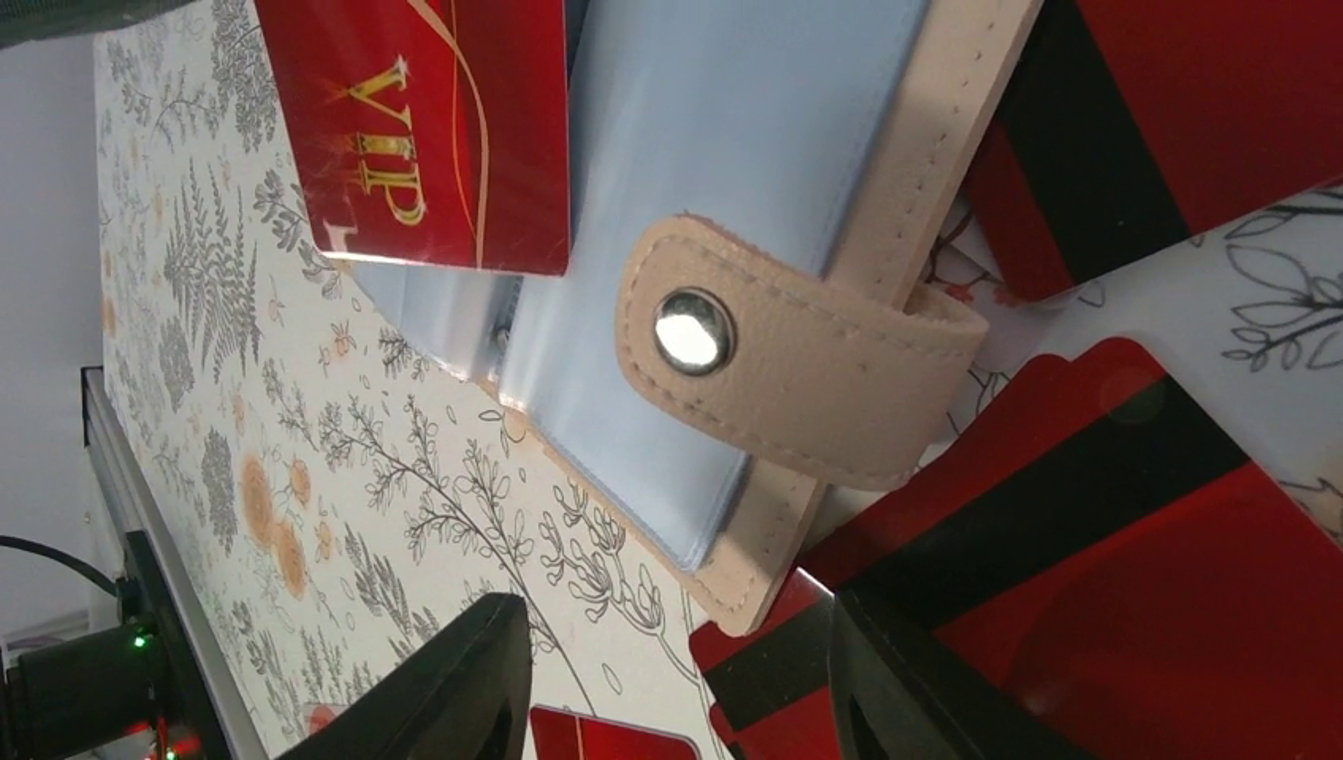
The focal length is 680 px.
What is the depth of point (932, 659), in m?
0.069
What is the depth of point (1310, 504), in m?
0.065
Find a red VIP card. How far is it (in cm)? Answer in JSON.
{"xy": [422, 83], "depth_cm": 11.2}
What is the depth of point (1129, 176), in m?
0.070
